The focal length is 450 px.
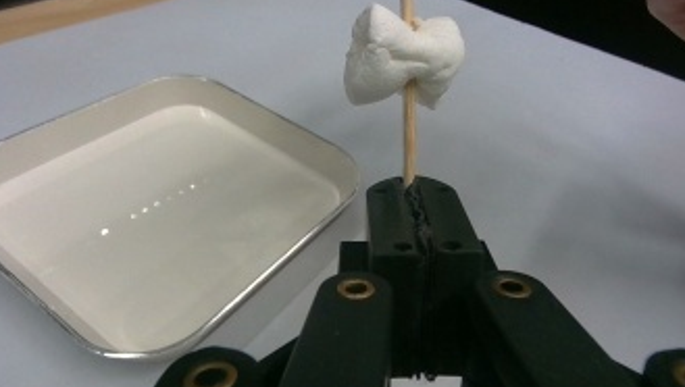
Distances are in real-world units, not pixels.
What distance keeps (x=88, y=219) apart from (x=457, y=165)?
0.206 m

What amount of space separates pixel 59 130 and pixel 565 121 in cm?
33.5

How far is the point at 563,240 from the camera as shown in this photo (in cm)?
24.6

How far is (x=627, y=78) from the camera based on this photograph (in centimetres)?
41.4

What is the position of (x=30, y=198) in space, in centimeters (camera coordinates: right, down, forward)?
(-15.0, 0.3, 22.2)

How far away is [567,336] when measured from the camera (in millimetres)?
59

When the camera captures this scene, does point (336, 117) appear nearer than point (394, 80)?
No

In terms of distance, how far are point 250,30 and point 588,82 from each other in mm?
298

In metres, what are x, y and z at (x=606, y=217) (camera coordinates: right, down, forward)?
(0.160, 0.015, 0.265)

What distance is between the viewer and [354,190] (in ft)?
0.757

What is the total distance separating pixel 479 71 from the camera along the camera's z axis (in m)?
0.380

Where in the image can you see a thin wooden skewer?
(407, 140)

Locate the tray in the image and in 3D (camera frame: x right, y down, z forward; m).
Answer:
(132, 223), at (-0.100, 0.014, 0.218)

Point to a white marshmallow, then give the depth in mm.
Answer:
(402, 50), 106 mm

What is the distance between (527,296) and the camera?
0.226 ft

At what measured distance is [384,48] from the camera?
0.105 metres

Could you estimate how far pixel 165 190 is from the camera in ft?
0.775

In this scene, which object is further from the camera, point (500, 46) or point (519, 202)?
point (500, 46)

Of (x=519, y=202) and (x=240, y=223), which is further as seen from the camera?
(x=519, y=202)

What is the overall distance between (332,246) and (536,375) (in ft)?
0.572
